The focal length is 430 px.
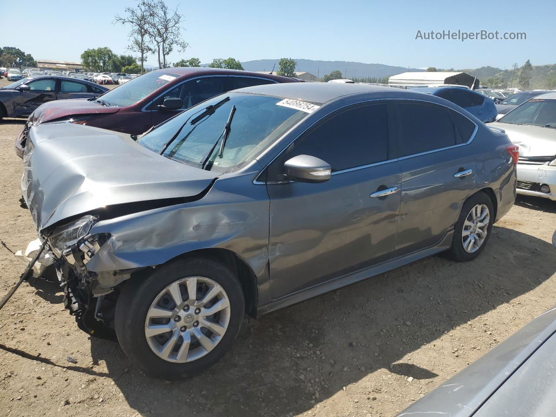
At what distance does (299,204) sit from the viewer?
2805 mm

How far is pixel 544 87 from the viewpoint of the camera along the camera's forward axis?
2975 inches

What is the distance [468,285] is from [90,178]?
3.34m

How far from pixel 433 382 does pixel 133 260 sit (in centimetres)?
198

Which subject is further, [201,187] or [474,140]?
[474,140]

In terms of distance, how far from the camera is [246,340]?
3027 mm

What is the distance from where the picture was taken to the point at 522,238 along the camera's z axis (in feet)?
16.8

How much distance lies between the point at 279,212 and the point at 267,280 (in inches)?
17.7

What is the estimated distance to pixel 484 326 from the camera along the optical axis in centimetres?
334

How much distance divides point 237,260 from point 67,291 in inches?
40.5

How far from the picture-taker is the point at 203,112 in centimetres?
368

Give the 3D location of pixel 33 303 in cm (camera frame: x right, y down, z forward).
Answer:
(-189, 73, 328)

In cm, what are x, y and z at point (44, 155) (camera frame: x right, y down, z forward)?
(-173, -39, 316)

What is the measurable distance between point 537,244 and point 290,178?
3732 millimetres

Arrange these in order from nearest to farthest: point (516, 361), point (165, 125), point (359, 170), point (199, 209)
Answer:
1. point (516, 361)
2. point (199, 209)
3. point (359, 170)
4. point (165, 125)

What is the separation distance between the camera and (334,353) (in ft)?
9.64

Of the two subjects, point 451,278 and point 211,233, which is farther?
point 451,278

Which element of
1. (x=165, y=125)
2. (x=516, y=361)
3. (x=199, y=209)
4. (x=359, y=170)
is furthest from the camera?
(x=165, y=125)

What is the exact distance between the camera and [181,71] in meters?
6.54

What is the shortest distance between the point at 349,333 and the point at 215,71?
4810 millimetres

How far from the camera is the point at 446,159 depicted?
375 centimetres

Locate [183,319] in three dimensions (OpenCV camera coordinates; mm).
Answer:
(-552, 649, 2498)

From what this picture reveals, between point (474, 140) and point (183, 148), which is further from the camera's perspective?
point (474, 140)
